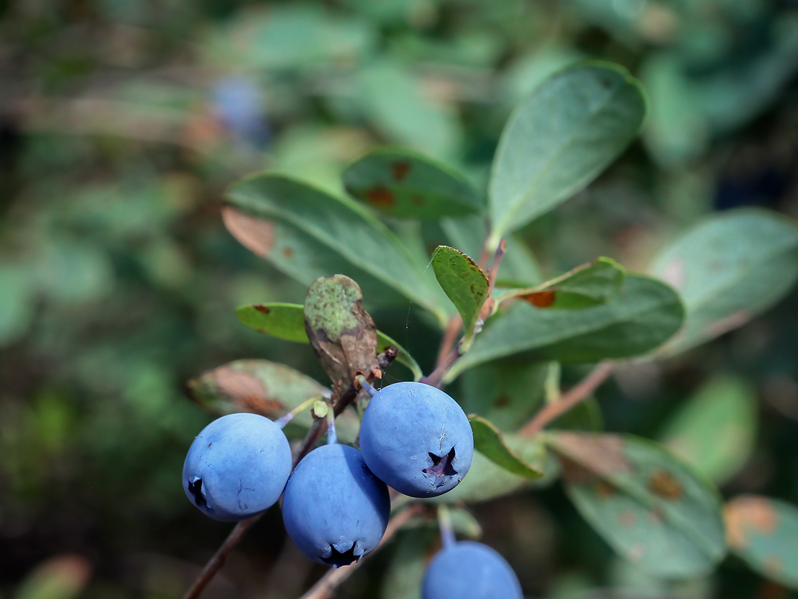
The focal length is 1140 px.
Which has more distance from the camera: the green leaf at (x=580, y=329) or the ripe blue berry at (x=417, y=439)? green leaf
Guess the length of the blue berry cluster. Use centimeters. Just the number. 2.8
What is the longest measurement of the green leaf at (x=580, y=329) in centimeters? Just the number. 2.3
